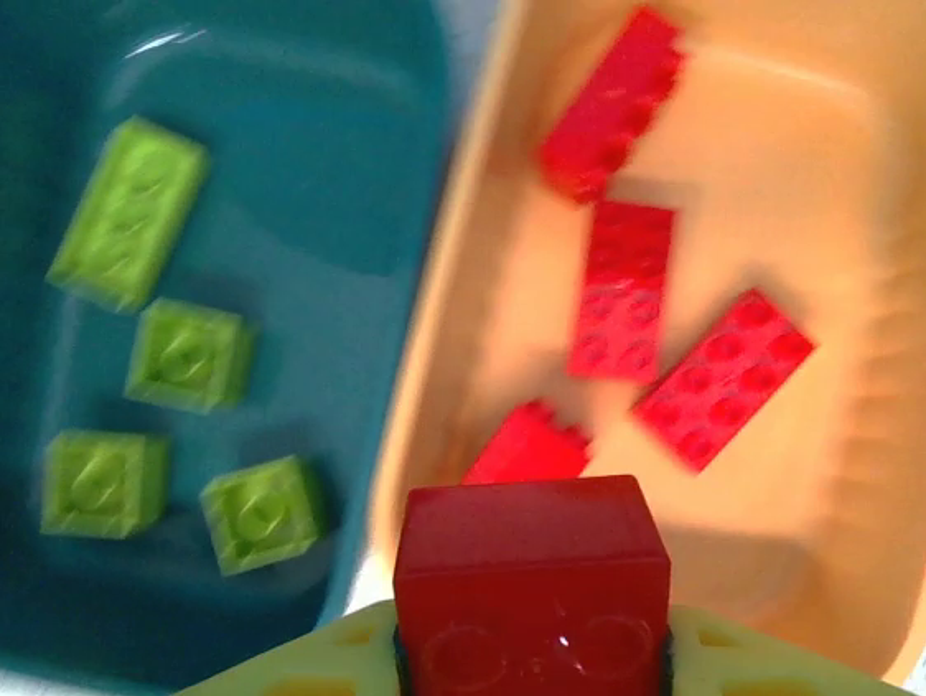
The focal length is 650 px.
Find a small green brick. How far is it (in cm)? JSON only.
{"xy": [104, 479], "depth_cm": 23.2}
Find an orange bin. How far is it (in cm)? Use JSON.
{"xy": [847, 152], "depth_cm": 24.5}
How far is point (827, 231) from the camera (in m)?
0.24
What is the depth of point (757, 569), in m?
0.24
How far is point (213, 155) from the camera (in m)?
0.25
